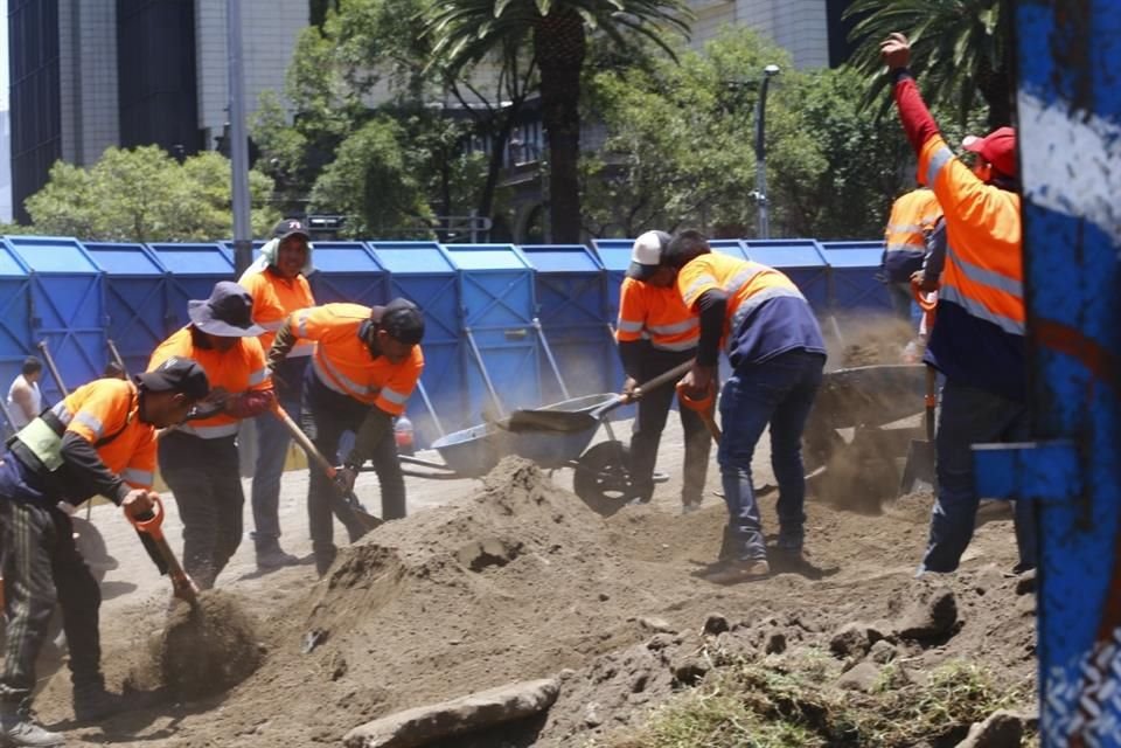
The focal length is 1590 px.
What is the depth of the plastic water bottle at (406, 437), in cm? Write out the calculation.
Endpoints: (403, 416), (406, 454)
True size ≈ 30.7 cm
Size in pixels = sqrt((406 - 403)^2 + (454 - 416)^2) = 38 px
Distance = focal length * true size / size in pixels = 1590 * 30.7 / 38 = 1284.6 cm
